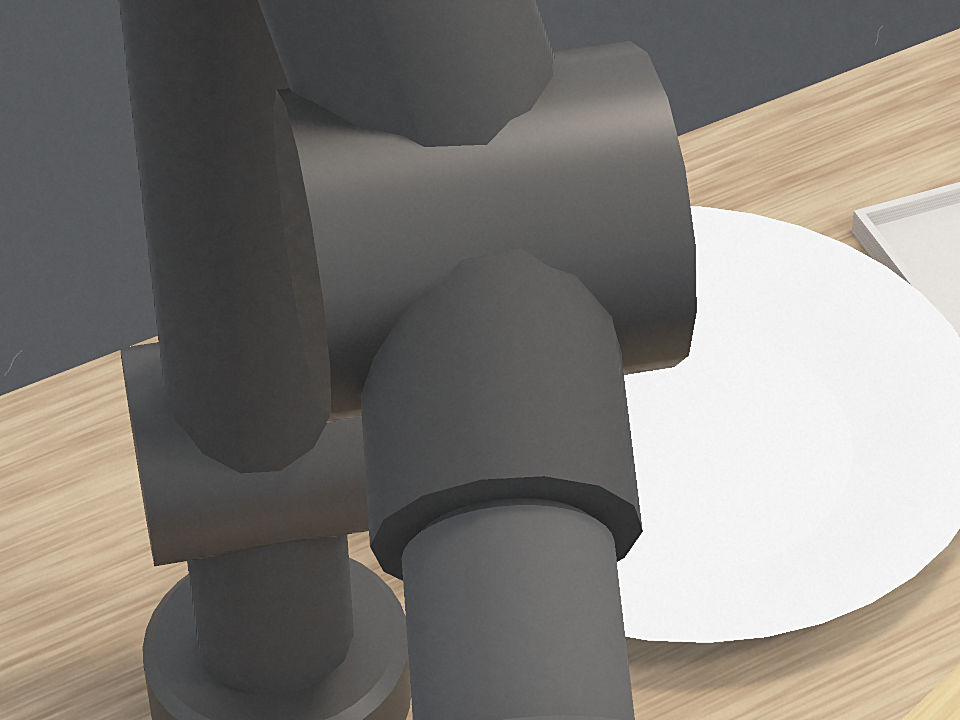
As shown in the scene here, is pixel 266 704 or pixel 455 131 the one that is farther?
pixel 266 704

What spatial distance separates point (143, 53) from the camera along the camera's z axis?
611mm

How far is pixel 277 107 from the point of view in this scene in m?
0.520

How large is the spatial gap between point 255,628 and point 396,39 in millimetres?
359

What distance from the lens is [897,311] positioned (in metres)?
0.988

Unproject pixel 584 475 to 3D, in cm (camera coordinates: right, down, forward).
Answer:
(1.9, 2.1, 47.2)

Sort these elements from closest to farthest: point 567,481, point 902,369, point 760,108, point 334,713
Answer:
1. point 567,481
2. point 334,713
3. point 902,369
4. point 760,108

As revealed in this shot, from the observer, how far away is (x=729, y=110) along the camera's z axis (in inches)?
83.50

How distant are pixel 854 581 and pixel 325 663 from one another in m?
0.190

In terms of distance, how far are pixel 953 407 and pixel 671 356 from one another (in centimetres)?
45.6

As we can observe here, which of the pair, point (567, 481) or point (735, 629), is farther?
point (735, 629)

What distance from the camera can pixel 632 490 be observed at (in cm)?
48.2

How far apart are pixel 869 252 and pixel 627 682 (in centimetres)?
59.6

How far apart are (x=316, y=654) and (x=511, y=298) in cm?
36.2

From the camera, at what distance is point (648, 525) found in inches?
36.56

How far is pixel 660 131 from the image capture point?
19.61 inches

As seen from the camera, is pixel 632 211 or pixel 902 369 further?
pixel 902 369

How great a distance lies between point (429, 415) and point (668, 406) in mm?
502

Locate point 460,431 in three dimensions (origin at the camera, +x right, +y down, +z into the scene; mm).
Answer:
(-4, 13, 473)

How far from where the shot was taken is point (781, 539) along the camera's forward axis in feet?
3.028

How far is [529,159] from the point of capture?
19.43 inches

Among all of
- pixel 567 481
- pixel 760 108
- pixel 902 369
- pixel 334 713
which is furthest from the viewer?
pixel 760 108

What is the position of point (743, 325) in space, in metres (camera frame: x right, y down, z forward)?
(0.103, -0.014, 1.004)
